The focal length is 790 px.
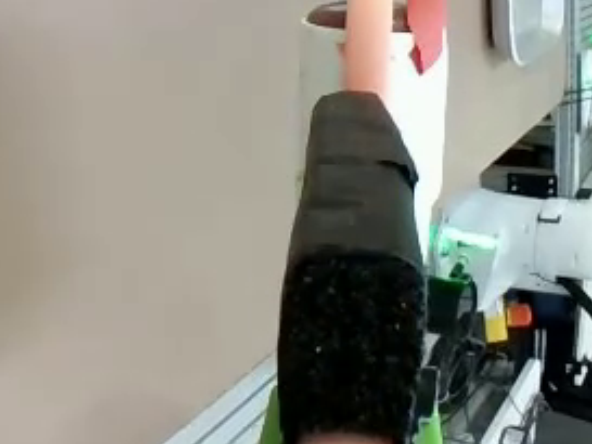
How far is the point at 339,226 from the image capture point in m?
0.10

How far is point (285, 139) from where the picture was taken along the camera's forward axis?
49.2 centimetres

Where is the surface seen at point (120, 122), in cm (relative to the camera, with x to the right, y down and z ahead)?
(-8.3, -4.7, 36.3)

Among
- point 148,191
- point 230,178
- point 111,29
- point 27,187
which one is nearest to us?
point 27,187

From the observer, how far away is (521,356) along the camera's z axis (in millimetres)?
1422

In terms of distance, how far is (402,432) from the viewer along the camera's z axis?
10.1cm

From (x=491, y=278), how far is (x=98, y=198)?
2.850 ft

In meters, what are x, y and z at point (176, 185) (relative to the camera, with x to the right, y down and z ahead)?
(-0.062, -0.019, 0.404)

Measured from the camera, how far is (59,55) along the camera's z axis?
1.061 ft

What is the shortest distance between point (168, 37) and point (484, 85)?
0.53m

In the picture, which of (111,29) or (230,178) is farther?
(230,178)

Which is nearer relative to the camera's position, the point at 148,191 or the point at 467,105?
the point at 148,191

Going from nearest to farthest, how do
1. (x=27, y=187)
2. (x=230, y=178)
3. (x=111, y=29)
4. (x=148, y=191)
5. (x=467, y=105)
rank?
(x=27, y=187)
(x=111, y=29)
(x=148, y=191)
(x=230, y=178)
(x=467, y=105)

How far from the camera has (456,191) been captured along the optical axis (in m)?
0.79

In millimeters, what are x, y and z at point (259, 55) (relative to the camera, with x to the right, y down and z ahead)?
(-22, -98, 455)

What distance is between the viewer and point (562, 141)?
7.147 feet

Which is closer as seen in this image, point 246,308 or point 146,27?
point 146,27

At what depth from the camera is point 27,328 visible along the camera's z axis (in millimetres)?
327

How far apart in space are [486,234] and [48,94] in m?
0.88

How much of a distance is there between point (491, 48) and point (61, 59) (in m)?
0.62

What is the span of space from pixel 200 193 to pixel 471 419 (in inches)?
37.98

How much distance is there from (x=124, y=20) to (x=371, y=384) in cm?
29.6

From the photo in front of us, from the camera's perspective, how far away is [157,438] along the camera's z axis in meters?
0.42
